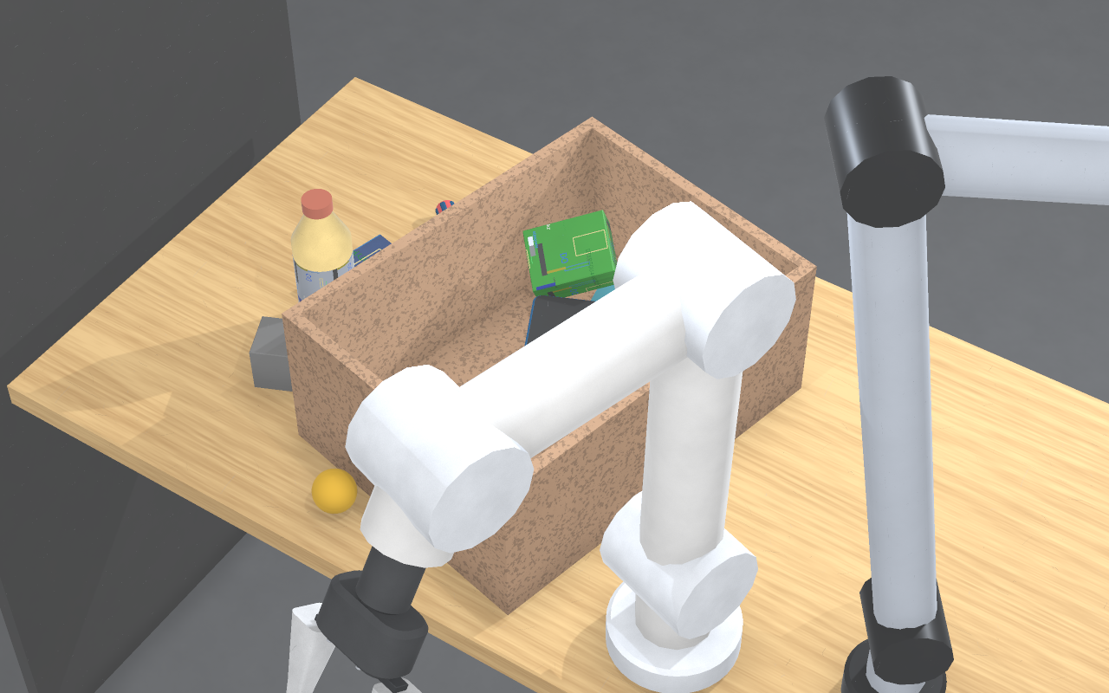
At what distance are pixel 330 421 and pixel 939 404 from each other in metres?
0.60

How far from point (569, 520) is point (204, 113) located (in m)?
0.77

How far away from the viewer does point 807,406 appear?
2.03 metres

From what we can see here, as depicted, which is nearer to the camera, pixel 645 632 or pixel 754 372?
pixel 645 632

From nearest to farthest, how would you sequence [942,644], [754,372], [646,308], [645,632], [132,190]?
[646,308]
[942,644]
[645,632]
[754,372]
[132,190]

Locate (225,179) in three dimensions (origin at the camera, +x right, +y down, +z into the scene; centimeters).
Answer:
(-38.9, -19.7, 242.6)

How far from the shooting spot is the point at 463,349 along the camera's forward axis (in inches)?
81.81

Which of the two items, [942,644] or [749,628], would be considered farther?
[749,628]

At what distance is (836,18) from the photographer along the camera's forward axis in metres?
3.62

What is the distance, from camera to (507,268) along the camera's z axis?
82.17 inches

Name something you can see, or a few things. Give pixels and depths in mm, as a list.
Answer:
- ball (333, 490): 1906 mm

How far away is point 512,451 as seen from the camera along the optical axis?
141.7 cm

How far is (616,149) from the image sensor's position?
80.55 inches

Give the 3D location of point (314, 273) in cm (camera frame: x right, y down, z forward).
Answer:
(-23.6, -7.2, 201.5)

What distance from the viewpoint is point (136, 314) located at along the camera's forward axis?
2117 millimetres

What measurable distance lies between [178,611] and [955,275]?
1.29 meters

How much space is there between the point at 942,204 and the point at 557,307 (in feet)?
4.76

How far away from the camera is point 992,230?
10.637 feet
